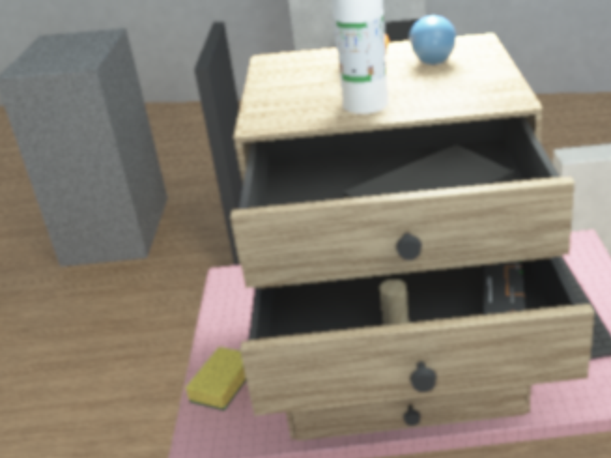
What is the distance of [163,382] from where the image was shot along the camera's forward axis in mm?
2421

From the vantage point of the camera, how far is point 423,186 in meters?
0.916

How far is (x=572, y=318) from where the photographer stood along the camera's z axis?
0.735m

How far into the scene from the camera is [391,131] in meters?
1.041

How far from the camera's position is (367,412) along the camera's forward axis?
1.138 metres

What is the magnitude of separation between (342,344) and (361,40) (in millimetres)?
363

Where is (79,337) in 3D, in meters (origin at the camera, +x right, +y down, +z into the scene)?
(-0.756, 0.363, 2.671)

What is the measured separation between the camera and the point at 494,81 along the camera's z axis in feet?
3.201

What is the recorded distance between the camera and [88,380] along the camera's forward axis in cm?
247.7

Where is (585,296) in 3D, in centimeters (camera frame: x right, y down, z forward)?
(51.6, 12.5, 135.2)

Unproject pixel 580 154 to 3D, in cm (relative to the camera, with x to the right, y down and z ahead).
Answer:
(91.0, -24.8, 242.2)

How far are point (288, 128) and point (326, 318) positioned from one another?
235mm

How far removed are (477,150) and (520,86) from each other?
0.114 metres

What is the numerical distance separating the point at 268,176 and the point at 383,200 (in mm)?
302

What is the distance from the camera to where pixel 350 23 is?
2.874ft

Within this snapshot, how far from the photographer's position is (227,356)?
4.325ft
